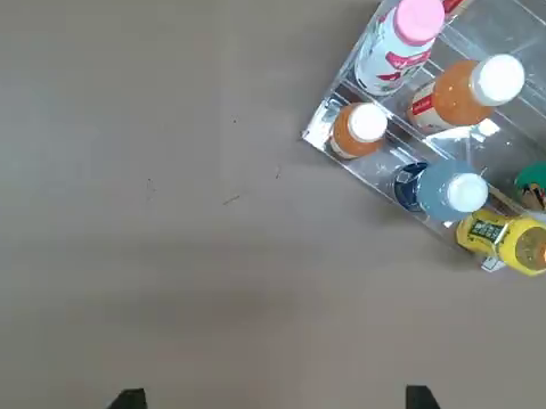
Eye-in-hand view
If the arm reached for the image centre instead of the drink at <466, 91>, which way would it need to shift to reach the drink, left or right?
Answer:
right
If the drink were dragged vertically to the bottom of the photo, would the bottom-right quarter contain it?
Answer:
yes
If objects were handed over in order from the top of the image to the bottom, which of the drink or the yellow bottle at <529, 247> would be handed over last?
Answer:
the yellow bottle
